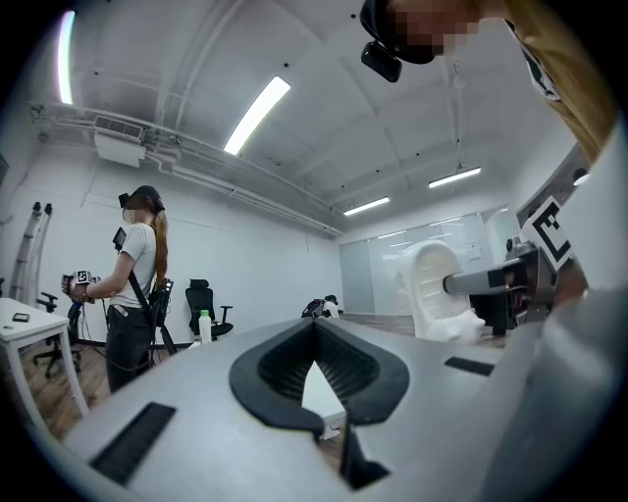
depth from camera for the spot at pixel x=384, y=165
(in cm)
roughly 328.0 centimeters

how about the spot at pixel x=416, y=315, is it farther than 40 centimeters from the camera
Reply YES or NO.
NO

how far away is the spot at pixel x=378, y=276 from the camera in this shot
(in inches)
roughly 169.7 inches

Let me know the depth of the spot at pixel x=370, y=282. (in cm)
roughly 444.3 centimeters

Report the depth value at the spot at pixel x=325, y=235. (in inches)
roughly 212.6 inches

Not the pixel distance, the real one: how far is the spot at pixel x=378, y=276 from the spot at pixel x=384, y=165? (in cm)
roughly 319.4 centimeters

